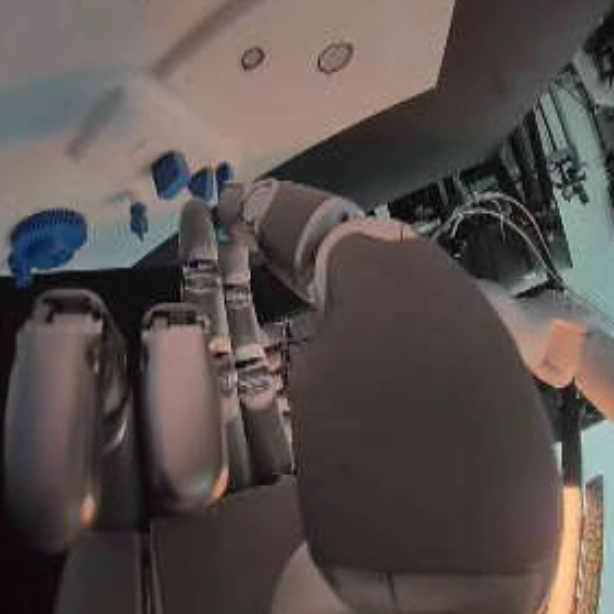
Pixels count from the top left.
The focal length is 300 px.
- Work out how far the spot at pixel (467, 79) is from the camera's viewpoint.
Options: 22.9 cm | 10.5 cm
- 22.9 cm
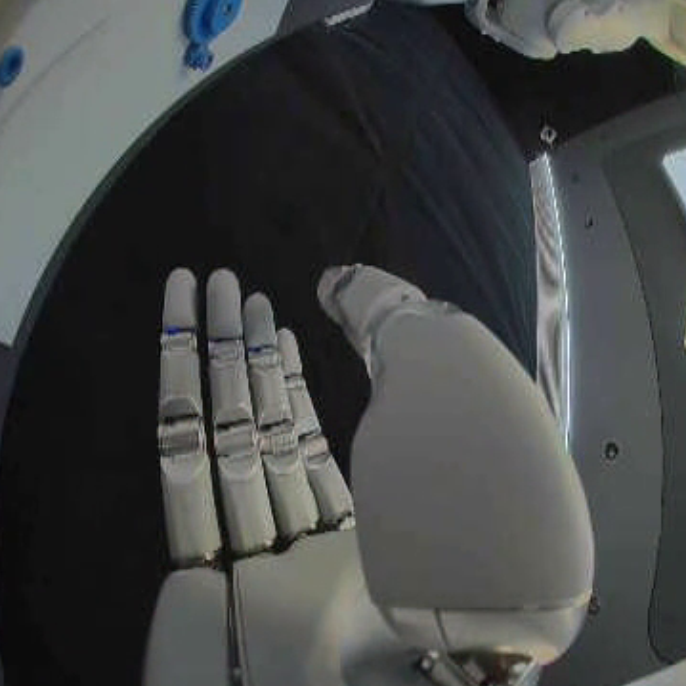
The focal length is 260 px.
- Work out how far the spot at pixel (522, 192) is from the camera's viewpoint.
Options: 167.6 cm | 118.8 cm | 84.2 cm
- 167.6 cm
